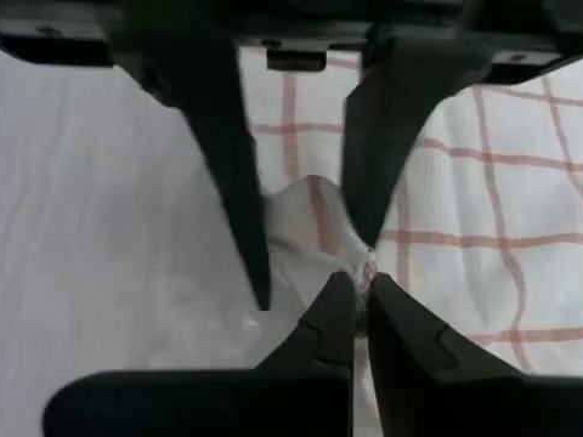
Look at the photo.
Distance of pixel <283, 221> from the lens in m? Round it.
Pixel <283, 221> lies at roughly 0.14 meters from the camera.

Would pixel <560, 81> be more than 0.5 meters from the camera in this shot?
no

distance from camera to pixel <98, 215> in m? Round it.
Pixel <98, 215> has a depth from the camera of 0.18 meters.

Would you say pixel <403, 189> sits under 0.09 meters away from the camera?
no

Please tell me the depth of pixel <385, 244> as seen from the camera. Measure in m. Round it.
The distance between the lens and pixel <385, 244> is 0.19 meters.

